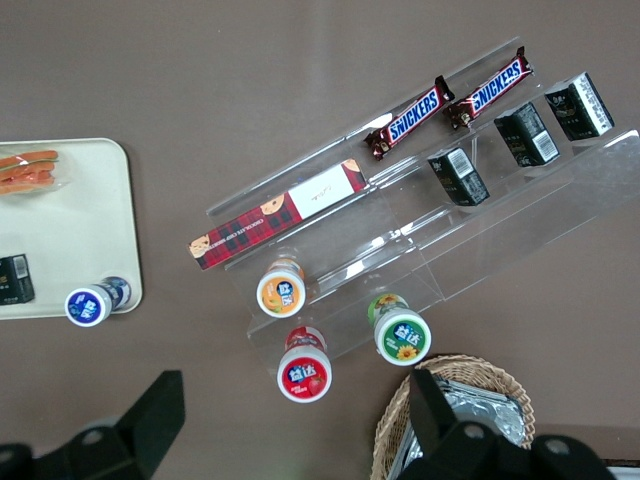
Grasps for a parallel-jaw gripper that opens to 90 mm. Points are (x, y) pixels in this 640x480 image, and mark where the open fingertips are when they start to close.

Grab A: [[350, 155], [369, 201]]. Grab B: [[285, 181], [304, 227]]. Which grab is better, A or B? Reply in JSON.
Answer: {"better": "B", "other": "off_balance"}

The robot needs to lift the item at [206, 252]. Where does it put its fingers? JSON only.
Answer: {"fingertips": [[267, 189], [309, 228]]}

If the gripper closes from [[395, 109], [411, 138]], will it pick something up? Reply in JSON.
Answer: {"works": true}

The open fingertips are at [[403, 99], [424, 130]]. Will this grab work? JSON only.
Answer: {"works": true}

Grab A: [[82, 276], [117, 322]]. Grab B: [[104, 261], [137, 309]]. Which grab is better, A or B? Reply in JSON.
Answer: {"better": "A", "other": "slips"}

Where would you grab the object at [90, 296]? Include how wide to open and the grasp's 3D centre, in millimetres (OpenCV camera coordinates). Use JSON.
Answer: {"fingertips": [[83, 278], [111, 323]], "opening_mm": 74, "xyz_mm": [-324, 87, 547]}

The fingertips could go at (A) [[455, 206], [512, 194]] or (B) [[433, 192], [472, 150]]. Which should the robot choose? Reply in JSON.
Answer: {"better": "B", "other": "blocked"}

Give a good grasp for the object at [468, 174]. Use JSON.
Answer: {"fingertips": [[429, 182], [484, 169]]}

